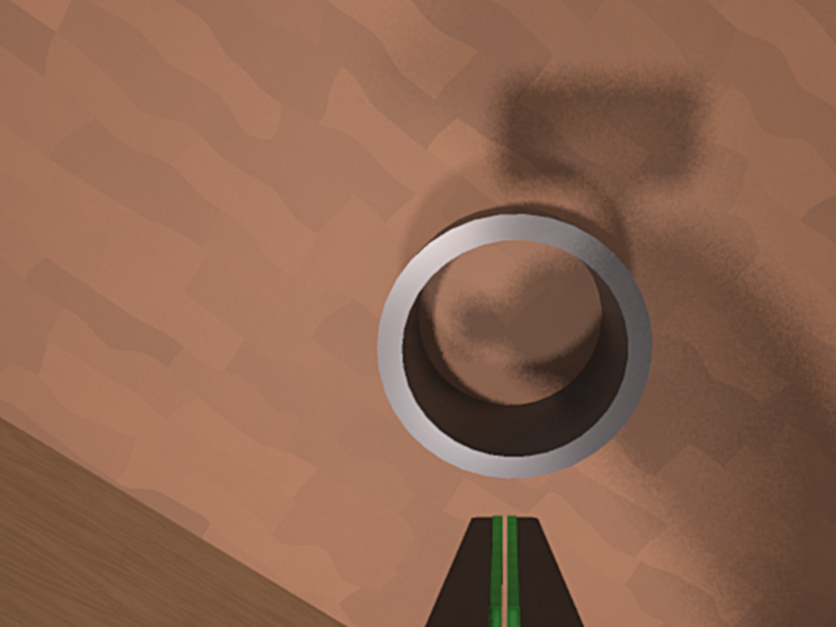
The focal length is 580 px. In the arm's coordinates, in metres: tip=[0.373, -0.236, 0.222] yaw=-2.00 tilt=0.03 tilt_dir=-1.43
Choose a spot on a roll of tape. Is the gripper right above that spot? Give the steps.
Roll of tape: at (528, 425)
Spot straight below the gripper: (495, 325)
Error right in the image: about 0.012 m
Error up in the image: about -0.034 m
Image right, in the arm's axes = (cos(yaw), sin(yaw)) = (cos(-2.00), sin(-2.00)) = (-0.416, -0.909)
Image up, in the arm's axes = (-sin(yaw), cos(yaw)) = (0.909, -0.416)
Move = error right * image right + error up * image up = 0.012 * (-0.416, -0.909) + (-0.034) * (0.909, -0.416) = (-0.036, 0.003) m
New position = tip + move = (0.373, -0.236) + (-0.036, 0.003) = (0.337, -0.233) m
Distance to move = sqrt((-0.036)^2 + 0.003^2) = 0.036 m
Lined up (within 0.02 m)? 0.036 >= 0.02, so no
